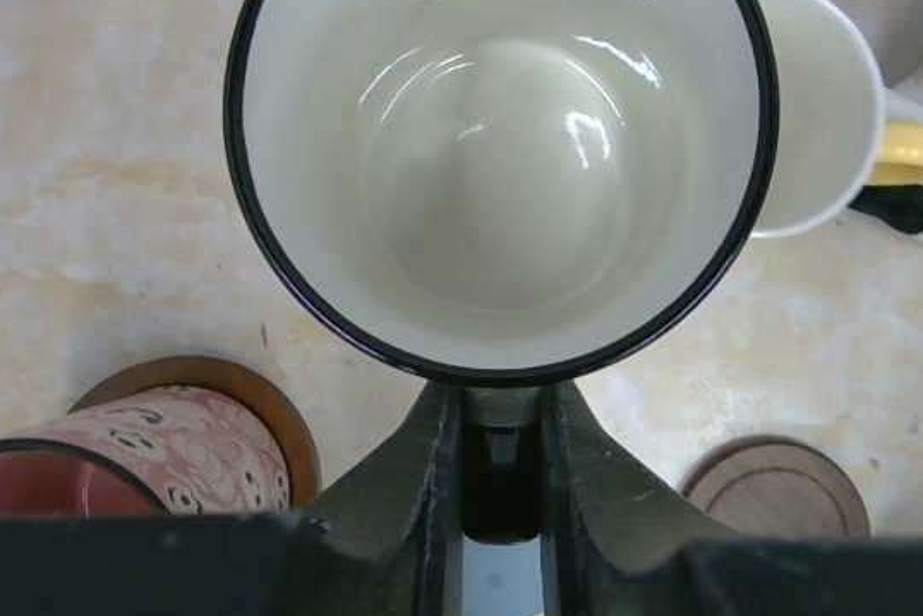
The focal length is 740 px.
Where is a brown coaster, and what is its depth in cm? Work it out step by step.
Location: (767, 486)
Endpoints: (687, 487), (855, 487)
Span in pixels = 855 − 687 = 168 px
True span ≈ 7.6 cm
Depth = focal length × true span / span in pixels = 740 × 7.6 / 168 = 33.5 cm
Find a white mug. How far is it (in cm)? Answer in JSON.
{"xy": [500, 84], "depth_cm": 15.1}
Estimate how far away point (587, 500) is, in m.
0.081
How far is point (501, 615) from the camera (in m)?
0.315
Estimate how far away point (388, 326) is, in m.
0.123
